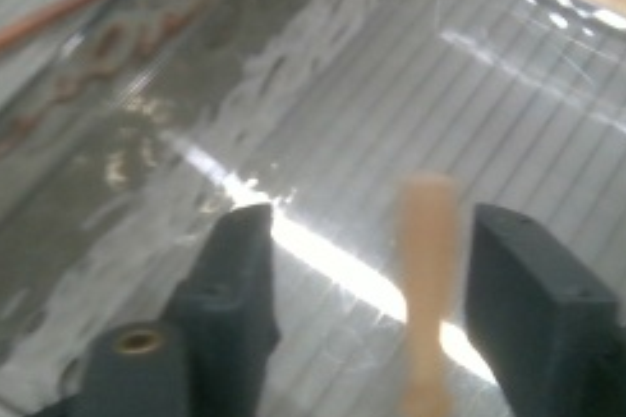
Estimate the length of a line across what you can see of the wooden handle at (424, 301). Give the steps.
True span ≈ 1.5 cm
Edge pixels: (407, 301), (450, 301)
Span in pixels = 450 − 407 = 43 px
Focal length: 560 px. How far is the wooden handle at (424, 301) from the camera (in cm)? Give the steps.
Distance = focal length × true span / span in pixels = 560 × 1.5 / 43 = 19.5 cm
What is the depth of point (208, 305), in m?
0.074
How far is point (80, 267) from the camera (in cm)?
18.3
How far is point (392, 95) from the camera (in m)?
0.231
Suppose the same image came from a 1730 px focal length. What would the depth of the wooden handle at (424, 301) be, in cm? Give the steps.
Distance = focal length × true span / span in pixels = 1730 × 1.5 / 43 = 60.3 cm
